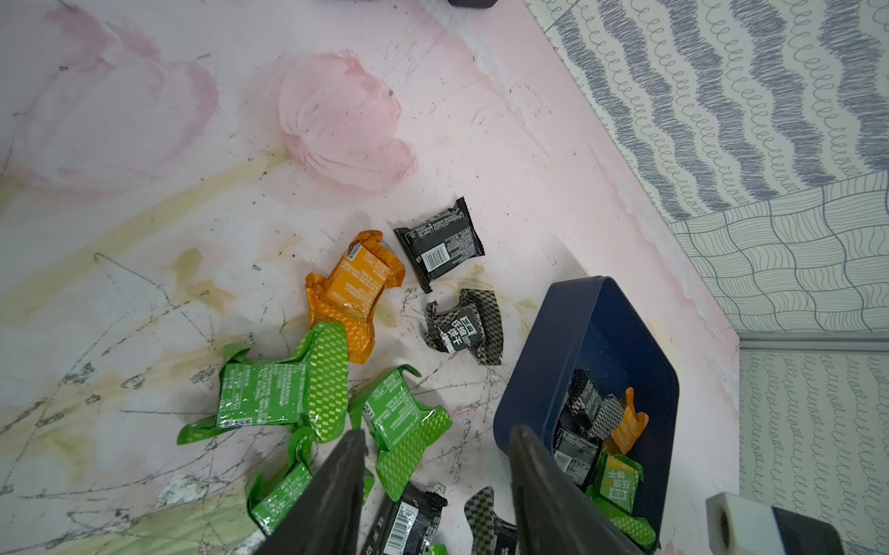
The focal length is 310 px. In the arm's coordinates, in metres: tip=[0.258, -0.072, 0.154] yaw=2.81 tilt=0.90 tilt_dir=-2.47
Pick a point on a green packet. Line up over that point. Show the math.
Green packet: pixel (409, 426)
Where the gripper would land: (324, 400)
Gap right in the picture ≈ 0.057 m
Gap up in the picture ≈ -0.018 m
Picture right, in the arm's axes = (cos(yaw), sin(yaw)) = (cos(2.81), sin(2.81)) = (-0.946, 0.326)
Picture up, in the arm's axes = (-sin(yaw), cos(yaw)) = (-0.326, -0.946)
Move = gap right × picture right + gap up × picture up = 0.057 × (-0.946, 0.326) + (-0.018) × (-0.326, -0.946) = (-0.048, 0.036) m
New position = tip + move = (0.258, -0.072) + (-0.048, 0.036) = (0.210, -0.036) m
Length of the move = √((-0.048)² + 0.036²) = 0.060 m
Lined up to begin with (within 0.02 m)? 0.060 ≥ 0.02, so no
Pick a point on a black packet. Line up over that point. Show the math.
Black packet: pixel (442, 241)
Where the gripper would land: (324, 400)
Gap right in the picture ≈ 0.084 m
Gap up in the picture ≈ 0.112 m
Picture right, in the arm's axes = (cos(yaw), sin(yaw)) = (cos(2.81), sin(2.81)) = (-0.946, 0.326)
Picture up, in the arm's axes = (-sin(yaw), cos(yaw)) = (-0.326, -0.946)
Move = gap right × picture right + gap up × picture up = 0.084 × (-0.946, 0.326) + 0.112 × (-0.326, -0.946) = (-0.116, -0.079) m
New position = tip + move = (0.258, -0.072) + (-0.116, -0.079) = (0.142, -0.151) m
Length of the move = √((-0.116)² + (-0.079)²) = 0.140 m
Lined up to begin with (within 0.02 m)? 0.140 ≥ 0.02, so no
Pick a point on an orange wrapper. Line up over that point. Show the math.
Orange wrapper: pixel (344, 295)
Where the gripper would land: (324, 400)
Gap right in the picture ≈ 0.004 m
Gap up in the picture ≈ 0.062 m
Picture right, in the arm's axes = (cos(yaw), sin(yaw)) = (cos(2.81), sin(2.81)) = (-0.946, 0.326)
Picture up, in the arm's axes = (-sin(yaw), cos(yaw)) = (-0.326, -0.946)
Move = gap right × picture right + gap up × picture up = 0.004 × (-0.946, 0.326) + 0.062 × (-0.326, -0.946) = (-0.024, -0.057) m
New position = tip + move = (0.258, -0.072) + (-0.024, -0.057) = (0.234, -0.129) m
Length of the move = √((-0.024)² + (-0.057)²) = 0.062 m
Lined up to begin with (within 0.02 m)? 0.062 ≥ 0.02, so no
